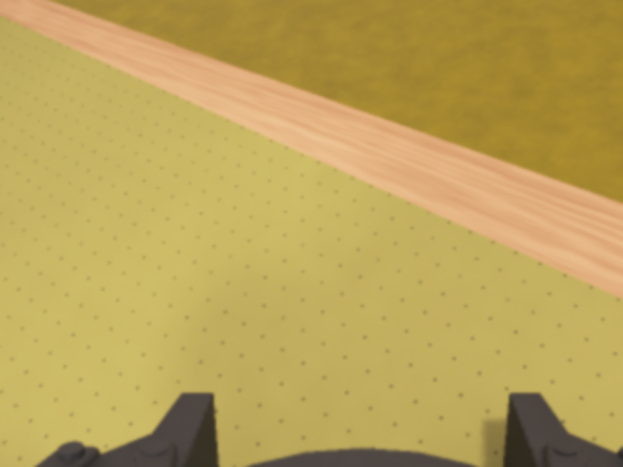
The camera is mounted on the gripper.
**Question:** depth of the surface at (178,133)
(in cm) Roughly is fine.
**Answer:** About 29 cm

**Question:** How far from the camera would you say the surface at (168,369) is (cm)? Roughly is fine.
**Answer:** About 21 cm

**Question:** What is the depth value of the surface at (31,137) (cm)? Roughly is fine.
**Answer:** About 31 cm

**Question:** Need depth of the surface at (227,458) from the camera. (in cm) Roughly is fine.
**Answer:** About 18 cm

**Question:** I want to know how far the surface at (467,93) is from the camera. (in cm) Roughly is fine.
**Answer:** About 156 cm

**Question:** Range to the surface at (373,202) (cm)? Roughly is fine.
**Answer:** About 24 cm

